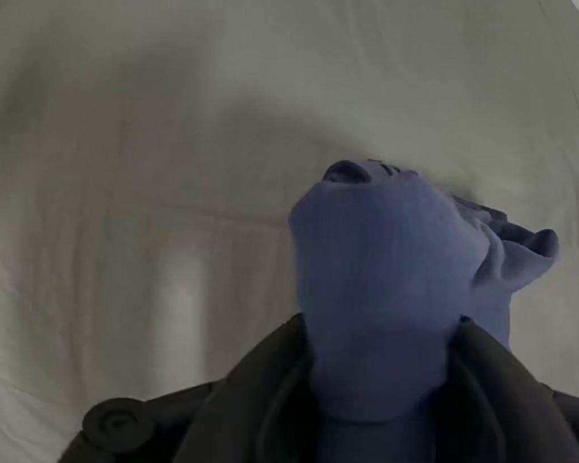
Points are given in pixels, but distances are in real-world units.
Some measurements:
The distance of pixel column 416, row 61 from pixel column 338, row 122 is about 0.104m.
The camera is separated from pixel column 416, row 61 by 0.219m.
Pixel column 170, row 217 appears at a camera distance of 0.148m.
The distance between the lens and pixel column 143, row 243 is 0.142m.
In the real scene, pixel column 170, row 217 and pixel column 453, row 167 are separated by 0.198m, point to point.
